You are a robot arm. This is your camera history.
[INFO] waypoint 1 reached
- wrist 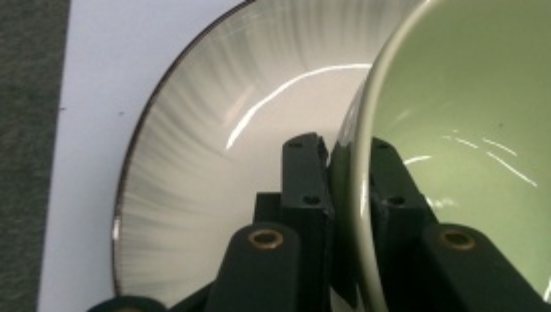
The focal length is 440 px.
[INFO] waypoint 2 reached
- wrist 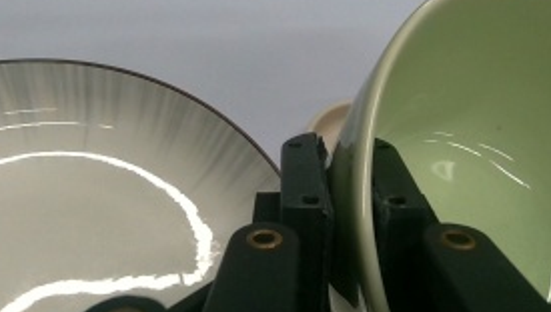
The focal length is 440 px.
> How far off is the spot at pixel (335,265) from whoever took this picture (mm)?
From the viewpoint of this photo, the spot at pixel (335,265) is 81 mm away.
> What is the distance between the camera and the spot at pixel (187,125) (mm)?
Seen from the camera, the spot at pixel (187,125) lies at a depth of 171 mm.
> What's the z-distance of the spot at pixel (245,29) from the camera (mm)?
Seen from the camera, the spot at pixel (245,29) lies at a depth of 232 mm.
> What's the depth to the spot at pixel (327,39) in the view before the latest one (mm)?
The camera sees the spot at pixel (327,39) in the view before the latest one at a depth of 162 mm.
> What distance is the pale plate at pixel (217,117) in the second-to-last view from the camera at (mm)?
The z-distance from the camera to the pale plate at pixel (217,117) in the second-to-last view is 143 mm.
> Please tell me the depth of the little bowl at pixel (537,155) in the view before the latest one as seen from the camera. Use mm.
The camera is separated from the little bowl at pixel (537,155) in the view before the latest one by 135 mm.
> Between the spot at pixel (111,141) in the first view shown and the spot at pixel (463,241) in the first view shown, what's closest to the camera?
In the comparison between the spot at pixel (111,141) in the first view shown and the spot at pixel (463,241) in the first view shown, the closer to the camera is the spot at pixel (463,241) in the first view shown.
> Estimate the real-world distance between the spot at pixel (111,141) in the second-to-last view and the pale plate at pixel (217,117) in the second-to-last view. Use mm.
distance from the spot at pixel (111,141) in the second-to-last view to the pale plate at pixel (217,117) in the second-to-last view is roughly 37 mm
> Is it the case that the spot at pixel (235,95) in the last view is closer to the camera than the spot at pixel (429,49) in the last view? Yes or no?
no
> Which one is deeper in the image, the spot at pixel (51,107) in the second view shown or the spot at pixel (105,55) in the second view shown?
Given the spot at pixel (105,55) in the second view shown and the spot at pixel (51,107) in the second view shown, the farther one from the lens is the spot at pixel (105,55) in the second view shown.
